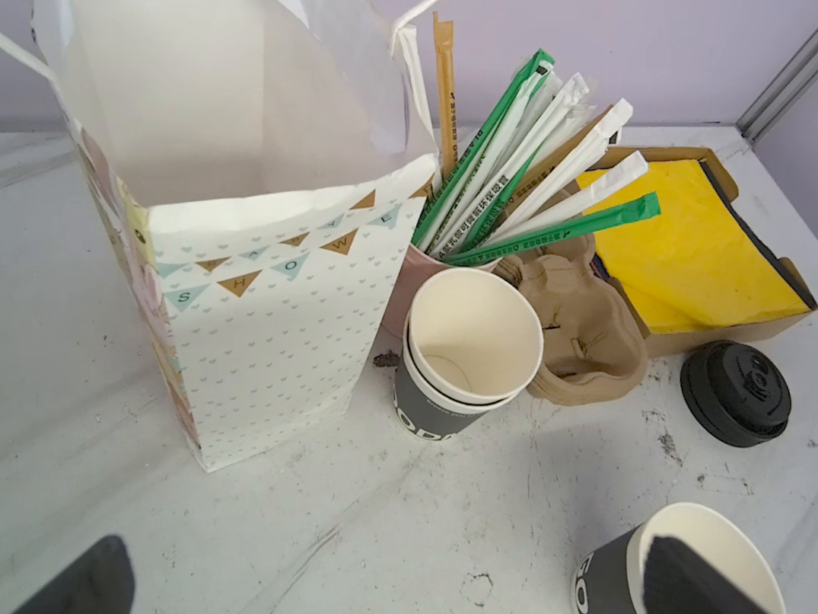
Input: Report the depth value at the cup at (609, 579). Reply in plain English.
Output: Depth: 32.4 centimetres.
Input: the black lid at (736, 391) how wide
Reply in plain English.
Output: Approximately 8.9 centimetres.
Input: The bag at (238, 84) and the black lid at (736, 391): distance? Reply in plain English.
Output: My estimate is 47.5 centimetres.
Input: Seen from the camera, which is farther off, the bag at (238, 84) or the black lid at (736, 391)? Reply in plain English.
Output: The farther one is the black lid.
